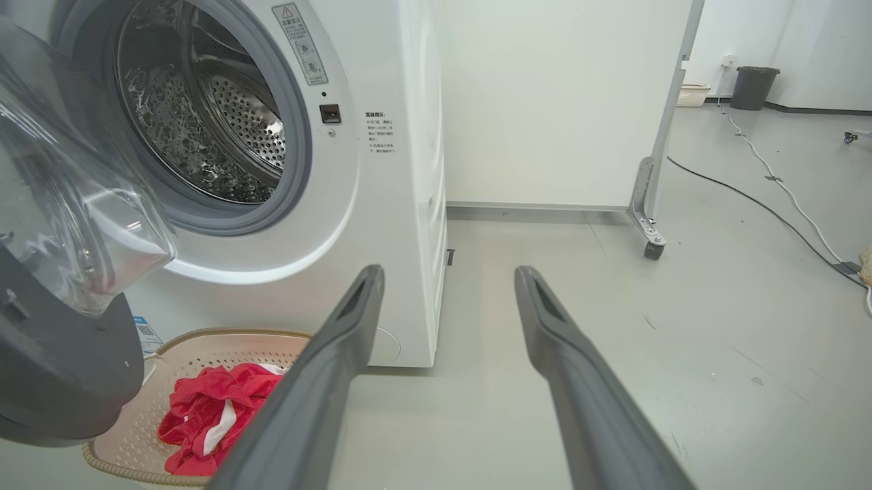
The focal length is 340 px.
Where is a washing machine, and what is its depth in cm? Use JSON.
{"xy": [276, 94], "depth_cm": 36.6}
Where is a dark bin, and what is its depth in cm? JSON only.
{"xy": [755, 80], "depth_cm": 227.1}
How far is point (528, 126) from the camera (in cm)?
88.9
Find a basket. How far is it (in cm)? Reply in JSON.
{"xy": [125, 453], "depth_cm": 41.5}
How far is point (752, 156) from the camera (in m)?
1.51
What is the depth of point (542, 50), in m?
0.78
